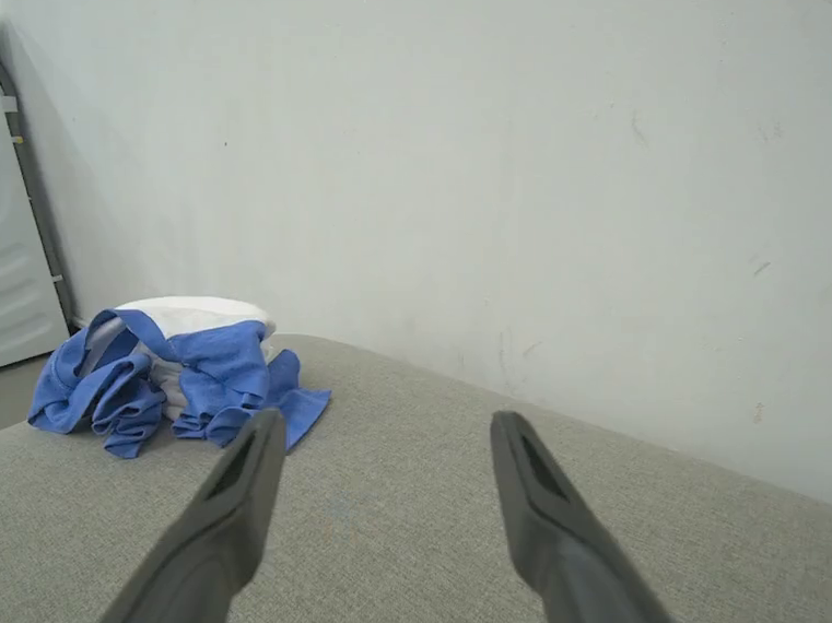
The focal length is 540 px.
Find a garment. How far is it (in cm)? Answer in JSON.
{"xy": [100, 388], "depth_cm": 41.1}
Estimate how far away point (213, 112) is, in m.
0.854
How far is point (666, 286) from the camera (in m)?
0.489
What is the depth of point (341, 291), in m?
0.793
